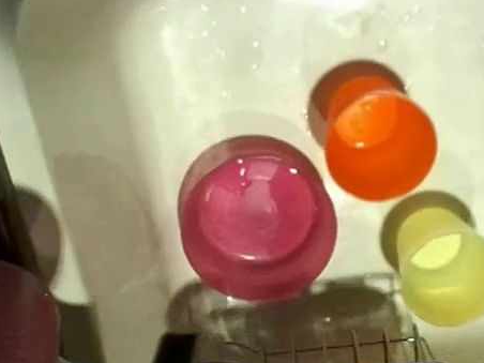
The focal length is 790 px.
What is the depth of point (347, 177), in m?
0.553
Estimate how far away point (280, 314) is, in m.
0.673
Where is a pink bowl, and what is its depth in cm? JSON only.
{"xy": [255, 207], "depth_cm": 63.1}
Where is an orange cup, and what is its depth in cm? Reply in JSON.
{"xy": [378, 137], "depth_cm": 54.4}
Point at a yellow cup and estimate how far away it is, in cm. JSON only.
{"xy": [450, 263], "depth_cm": 59.3}
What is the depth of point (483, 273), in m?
0.592
